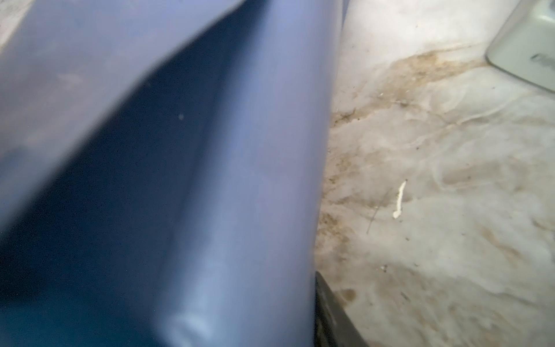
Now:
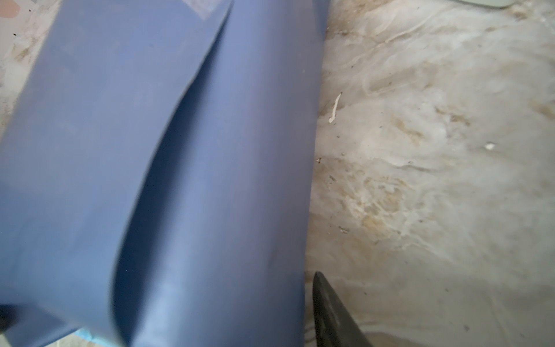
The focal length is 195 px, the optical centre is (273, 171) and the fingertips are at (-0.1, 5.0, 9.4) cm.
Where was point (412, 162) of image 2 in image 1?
[512, 290]
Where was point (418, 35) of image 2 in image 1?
[498, 121]
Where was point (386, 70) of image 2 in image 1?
[461, 159]
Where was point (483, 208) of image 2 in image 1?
out of view
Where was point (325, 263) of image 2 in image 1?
out of view
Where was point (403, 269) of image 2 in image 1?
out of view
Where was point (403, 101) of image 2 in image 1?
[489, 204]
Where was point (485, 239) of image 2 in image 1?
out of view
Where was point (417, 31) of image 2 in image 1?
[496, 117]
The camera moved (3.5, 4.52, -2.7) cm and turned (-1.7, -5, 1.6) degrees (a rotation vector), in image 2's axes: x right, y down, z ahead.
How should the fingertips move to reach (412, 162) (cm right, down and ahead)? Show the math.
In image 1: (512, 290)
Lens distortion: small
With the camera's turn undone = (512, 290) rotated by (1.7, 5, -1.6) degrees = (558, 289)
Disparity in x = 558 - 412 = 146 px
Pixels from centre = 558 - 273 = 285 px
Depth = (focal length * move right - pixels from centre * move ahead) / disparity = (195 * 3.5 - 285 * (-2.7)) / 146 = (682.5 - (-769.5)) / 146 = 1452 / 146 = 9.9 cm
Right of the camera = (x - centre x) * depth / focal length = (412 - 273) * 9.9 / 195 = 7.1 cm
Down from the camera = (y - centre y) * depth / focal length = (162 - 171) * 9.9 / 195 = -0.5 cm
Offset = (right, down, depth) - fingertips = (7.1, -0.5, 9.9) - (-0.1, 5.0, 9.4) = (7.2, -5.5, 0.5) cm
Between the fingers? no
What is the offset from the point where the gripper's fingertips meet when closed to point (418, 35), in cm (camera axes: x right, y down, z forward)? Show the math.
In image 1: (498, 121)
Lens distortion: small
With the camera's turn undone = (498, 121) rotated by (1.7, 5, -1.6) degrees = (543, 101)
Disparity in x = 543 - 418 = 125 px
Pixels from centre = 543 - 273 = 270 px
Depth = (focal length * move right - pixels from centre * move ahead) / disparity = (195 * 3.5 - 270 * (-2.7)) / 125 = (682.5 - (-729)) / 125 = 1411.5 / 125 = 11.3 cm
Right of the camera ≈ 8.4 cm
Down from the camera ≈ -7.4 cm
Offset = (right, down, depth) - fingertips = (8.4, -7.4, 11.3) - (-0.1, 5.0, 9.4) = (8.5, -12.4, 1.9) cm
Between the fingers? no
